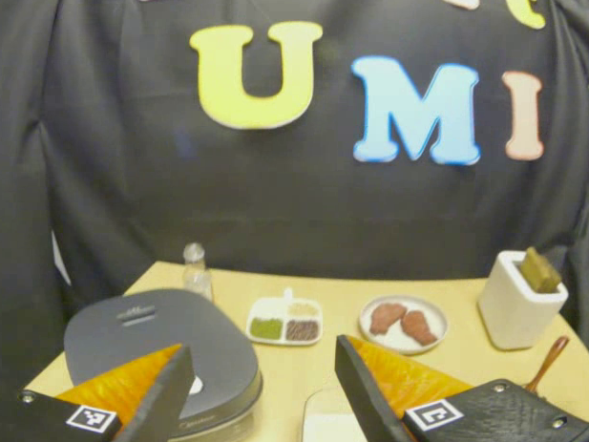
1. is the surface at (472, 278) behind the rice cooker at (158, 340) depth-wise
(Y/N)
Y
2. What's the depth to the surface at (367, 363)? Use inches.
4.7
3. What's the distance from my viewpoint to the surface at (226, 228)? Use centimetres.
87.1
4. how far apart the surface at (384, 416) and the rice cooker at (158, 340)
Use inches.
15.1
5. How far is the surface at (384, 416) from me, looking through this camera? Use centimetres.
7.8
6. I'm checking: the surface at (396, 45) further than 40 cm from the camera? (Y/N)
Y
